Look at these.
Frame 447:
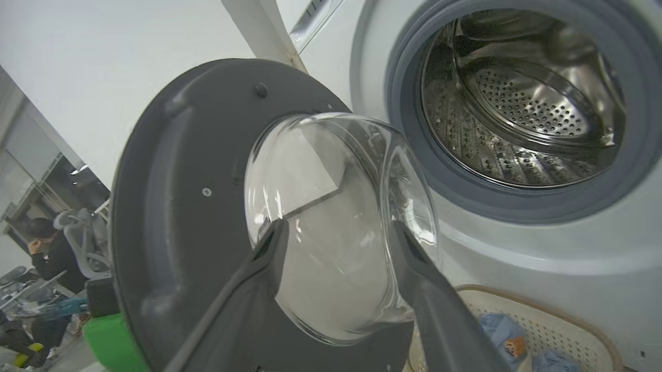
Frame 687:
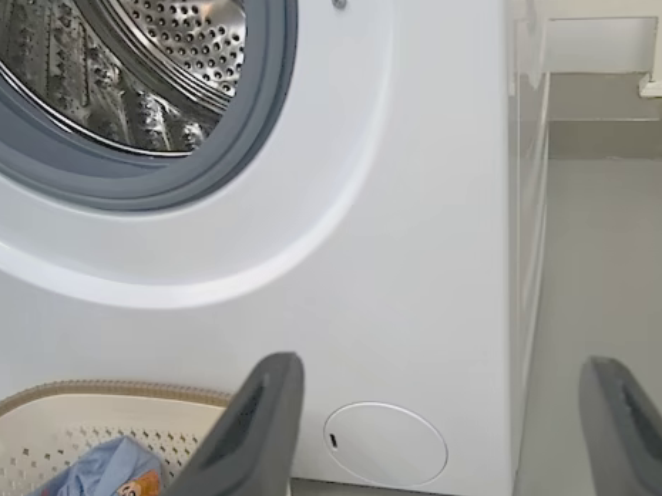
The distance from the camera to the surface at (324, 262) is 484 millimetres.
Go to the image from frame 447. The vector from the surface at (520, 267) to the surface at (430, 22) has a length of 396 millimetres.
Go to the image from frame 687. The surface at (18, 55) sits 564 millimetres from the camera.
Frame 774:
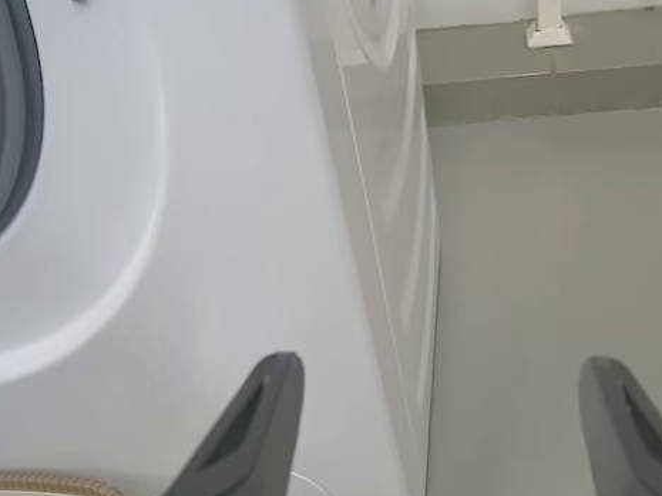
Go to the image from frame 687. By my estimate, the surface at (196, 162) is 489 millimetres from the camera.
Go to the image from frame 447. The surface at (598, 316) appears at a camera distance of 352 millimetres.
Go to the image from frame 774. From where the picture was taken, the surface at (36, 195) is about 382 millimetres away.
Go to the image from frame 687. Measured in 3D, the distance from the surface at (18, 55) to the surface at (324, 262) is 289 millimetres.
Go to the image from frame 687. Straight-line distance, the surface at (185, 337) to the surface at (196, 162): 150 millimetres.
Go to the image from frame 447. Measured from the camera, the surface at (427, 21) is 284 millimetres away.
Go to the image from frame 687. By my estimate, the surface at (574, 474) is 603 millimetres from the camera.
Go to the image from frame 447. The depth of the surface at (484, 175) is 410 millimetres.
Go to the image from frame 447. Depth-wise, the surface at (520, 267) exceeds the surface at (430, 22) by 132 millimetres.
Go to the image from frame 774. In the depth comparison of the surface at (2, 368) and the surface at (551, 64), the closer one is the surface at (2, 368).
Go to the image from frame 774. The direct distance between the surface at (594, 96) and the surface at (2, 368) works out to 867 millimetres.
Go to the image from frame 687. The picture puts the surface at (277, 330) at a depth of 532 millimetres.
